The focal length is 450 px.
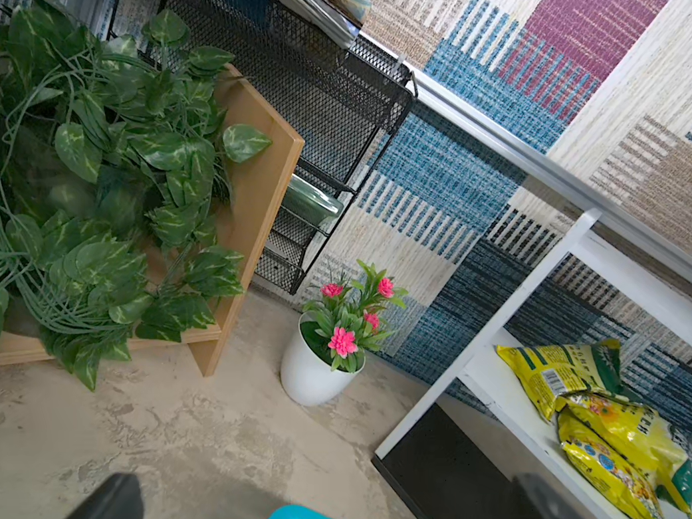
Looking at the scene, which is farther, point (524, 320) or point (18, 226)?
point (524, 320)

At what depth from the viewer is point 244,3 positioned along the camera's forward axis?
477 millimetres

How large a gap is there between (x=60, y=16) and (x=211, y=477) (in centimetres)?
41.5

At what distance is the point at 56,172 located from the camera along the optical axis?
1.006ft

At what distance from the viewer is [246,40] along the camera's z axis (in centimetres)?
59.9

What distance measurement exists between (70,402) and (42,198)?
208 mm

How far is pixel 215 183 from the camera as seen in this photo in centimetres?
42.5

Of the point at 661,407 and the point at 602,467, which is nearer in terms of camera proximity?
the point at 602,467

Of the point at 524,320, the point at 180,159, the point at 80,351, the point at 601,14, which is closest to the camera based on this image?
the point at 180,159

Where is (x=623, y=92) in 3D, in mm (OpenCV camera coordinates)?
(365, -209, 597)

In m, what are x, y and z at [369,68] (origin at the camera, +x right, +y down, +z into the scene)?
(0.030, -0.237, 0.582)

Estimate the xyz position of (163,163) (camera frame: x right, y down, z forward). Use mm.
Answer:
(-141, -70, 336)

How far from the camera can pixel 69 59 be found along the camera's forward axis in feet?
1.154

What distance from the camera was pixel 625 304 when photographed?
73.0 centimetres

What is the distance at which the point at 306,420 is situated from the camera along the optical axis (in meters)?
0.570

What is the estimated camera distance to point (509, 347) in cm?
59.7

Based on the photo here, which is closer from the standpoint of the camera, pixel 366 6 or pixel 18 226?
pixel 18 226

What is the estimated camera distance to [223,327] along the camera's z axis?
501mm

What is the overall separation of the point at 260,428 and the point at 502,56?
539 mm

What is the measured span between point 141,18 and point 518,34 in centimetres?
50.5

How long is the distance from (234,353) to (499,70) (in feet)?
1.645

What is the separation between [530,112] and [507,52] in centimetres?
8.3

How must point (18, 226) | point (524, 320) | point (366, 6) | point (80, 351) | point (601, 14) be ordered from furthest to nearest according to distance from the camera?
1. point (524, 320)
2. point (601, 14)
3. point (366, 6)
4. point (80, 351)
5. point (18, 226)
